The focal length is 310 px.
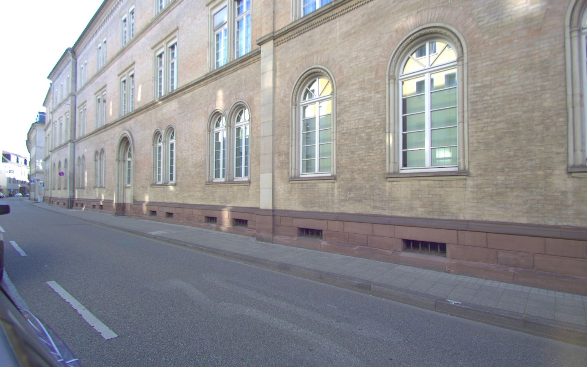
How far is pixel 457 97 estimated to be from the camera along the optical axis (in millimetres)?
5754

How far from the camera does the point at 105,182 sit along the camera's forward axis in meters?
21.2

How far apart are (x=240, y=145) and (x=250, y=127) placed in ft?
4.51

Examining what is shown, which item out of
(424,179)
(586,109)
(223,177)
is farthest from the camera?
(223,177)

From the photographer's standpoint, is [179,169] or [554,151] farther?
[179,169]

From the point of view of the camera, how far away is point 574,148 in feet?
14.6

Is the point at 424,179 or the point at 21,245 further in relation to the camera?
the point at 21,245

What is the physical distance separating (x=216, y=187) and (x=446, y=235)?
8.27 meters

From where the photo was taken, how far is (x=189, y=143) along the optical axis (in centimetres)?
1304

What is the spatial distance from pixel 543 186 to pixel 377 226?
2.85 meters

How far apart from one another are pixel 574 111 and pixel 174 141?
13907 millimetres

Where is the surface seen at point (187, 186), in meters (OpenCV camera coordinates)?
(-4.35, 0.15, 13.07)

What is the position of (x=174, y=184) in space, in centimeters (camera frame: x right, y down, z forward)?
(-517, 10, 1373)

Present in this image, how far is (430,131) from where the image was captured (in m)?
6.10

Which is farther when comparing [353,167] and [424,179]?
[353,167]

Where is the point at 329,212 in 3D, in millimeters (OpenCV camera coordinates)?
(1003, 715, 7524)

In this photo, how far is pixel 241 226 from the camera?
1050cm

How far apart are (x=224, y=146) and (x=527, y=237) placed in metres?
9.06

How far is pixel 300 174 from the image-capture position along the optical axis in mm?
8427

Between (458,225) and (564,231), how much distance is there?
54.8 inches

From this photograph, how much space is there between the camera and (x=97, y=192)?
73.1 feet

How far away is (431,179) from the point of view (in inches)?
230

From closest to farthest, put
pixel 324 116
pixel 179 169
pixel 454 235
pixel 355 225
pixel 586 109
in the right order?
pixel 586 109, pixel 454 235, pixel 355 225, pixel 324 116, pixel 179 169
